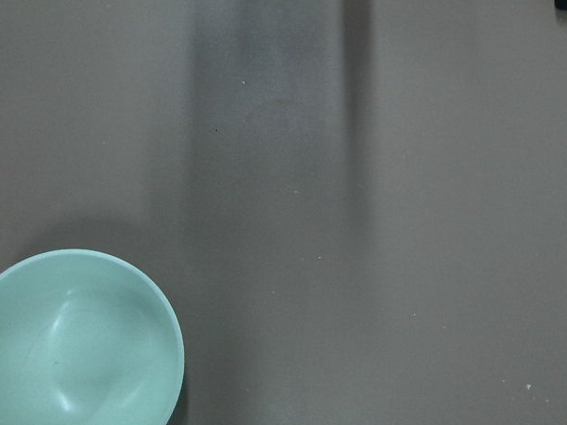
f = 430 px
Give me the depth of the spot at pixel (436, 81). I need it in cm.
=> 34.7 cm.
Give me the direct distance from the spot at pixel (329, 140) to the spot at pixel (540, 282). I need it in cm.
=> 19.6 cm.
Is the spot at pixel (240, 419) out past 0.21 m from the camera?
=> Yes.
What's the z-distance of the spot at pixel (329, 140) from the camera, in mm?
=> 337 mm.
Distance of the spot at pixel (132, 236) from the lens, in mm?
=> 319 mm.
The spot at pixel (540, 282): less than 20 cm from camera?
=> No.
